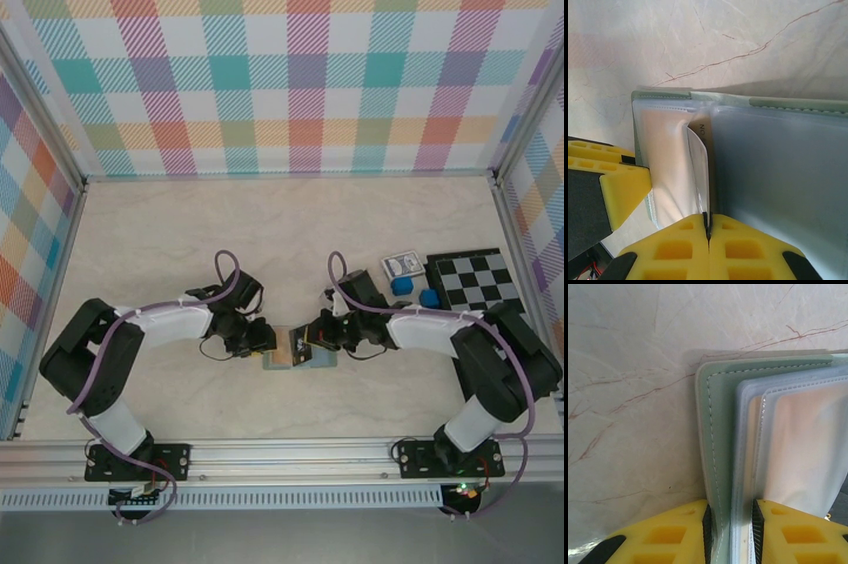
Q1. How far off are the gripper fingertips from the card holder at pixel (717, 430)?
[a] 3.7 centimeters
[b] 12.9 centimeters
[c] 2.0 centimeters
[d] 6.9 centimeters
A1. a

